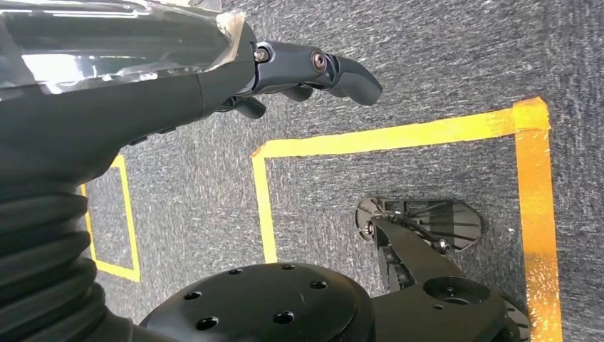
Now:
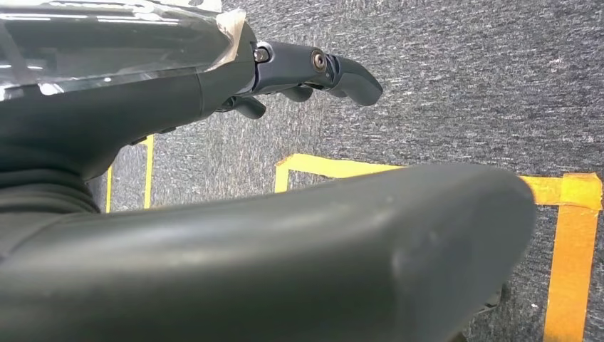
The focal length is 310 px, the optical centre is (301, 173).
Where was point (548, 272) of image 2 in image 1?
[516, 196]
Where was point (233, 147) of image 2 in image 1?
[206, 148]
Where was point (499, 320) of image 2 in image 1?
[484, 251]
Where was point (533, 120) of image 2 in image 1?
[478, 61]
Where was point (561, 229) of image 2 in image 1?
[521, 154]
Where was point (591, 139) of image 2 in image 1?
[530, 67]
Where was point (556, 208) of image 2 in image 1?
[513, 136]
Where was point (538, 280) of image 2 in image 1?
[509, 206]
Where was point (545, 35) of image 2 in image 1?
out of view
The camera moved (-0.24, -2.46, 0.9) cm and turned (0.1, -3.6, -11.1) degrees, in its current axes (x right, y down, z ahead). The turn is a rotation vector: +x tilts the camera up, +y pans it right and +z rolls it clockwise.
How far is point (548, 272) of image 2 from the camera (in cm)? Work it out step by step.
Same point in image 1: (516, 196)
Lens distortion: small
Corrected for the turn = (516, 196) rotated by (-0.1, 3.6, 11.1) degrees = (537, 242)
Parallax in y = 242 - 272 = -30 px
Pixels from centre = 242 - 173 = 69 px
Depth = (focal length * move down - pixels from centre * move ahead) / parallax = (310 * (-2.46) - 69 * 0.9) / (-30) = (-762.6 - 62.1) / (-30) = -824.7 / (-30) = 27.5 cm
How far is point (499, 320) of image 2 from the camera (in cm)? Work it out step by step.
Same point in image 1: (484, 251)
Lens distortion: small
Corrected for the turn = (484, 251) rotated by (-0.1, 3.6, 11.1) degrees = (492, 292)
Parallax in y = 292 - 320 = -28 px
Pixels from centre = 292 - 173 = 119 px
Depth = (focal length * move down - pixels from centre * move ahead) / parallax = (310 * (-2.46) - 119 * 0.9) / (-28) = (-762.6 - 107.1) / (-28) = -869.7 / (-28) = 31.1 cm
